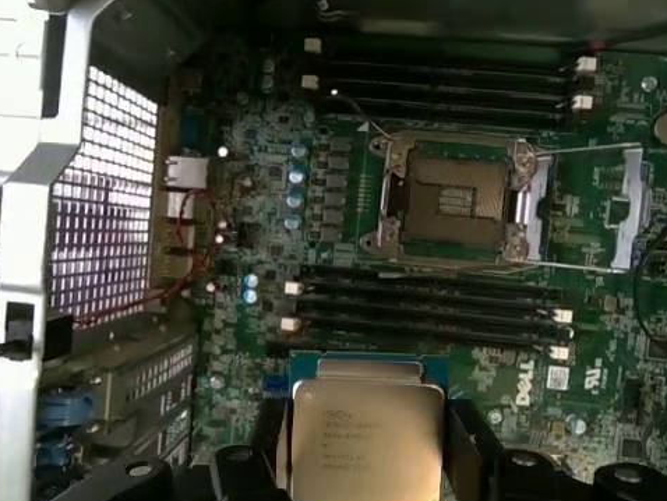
Determine whether point 398,419 or point 143,190 is closer to the camera.
Options: point 398,419 | point 143,190
Answer:
point 398,419
Could you estimate how far point 504,243 is from the camera?
Options: 311 millimeters | 545 millimeters | 955 millimeters
Answer:
311 millimeters
what is distance of point 634,177 to the camera
Options: 97 millimeters | 309 millimeters | 173 millimeters
Answer:
309 millimeters
Depth reading at point 159,92?
Options: 553 millimeters | 287 millimeters | 149 millimeters
Answer:
287 millimeters
